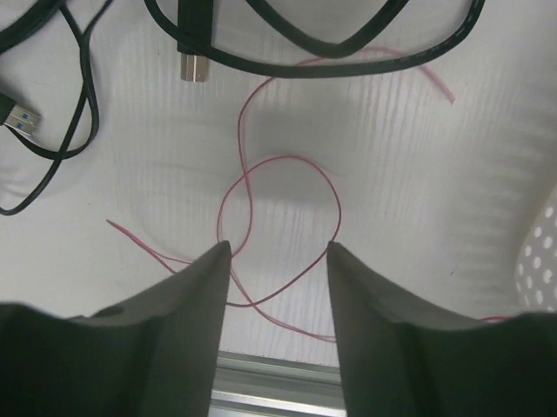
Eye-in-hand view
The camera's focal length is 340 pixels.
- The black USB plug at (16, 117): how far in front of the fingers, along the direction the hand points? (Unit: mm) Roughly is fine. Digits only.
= 76
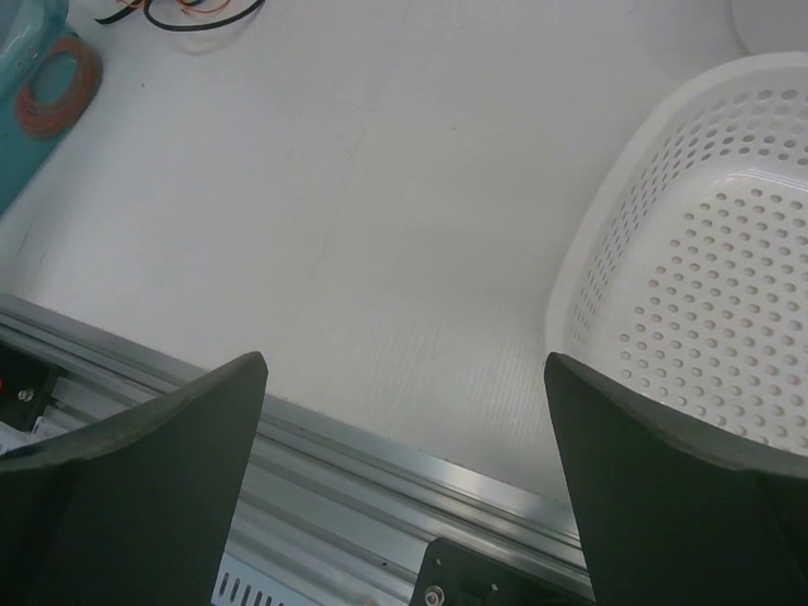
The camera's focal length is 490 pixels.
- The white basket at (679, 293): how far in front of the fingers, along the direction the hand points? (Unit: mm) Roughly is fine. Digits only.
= 135
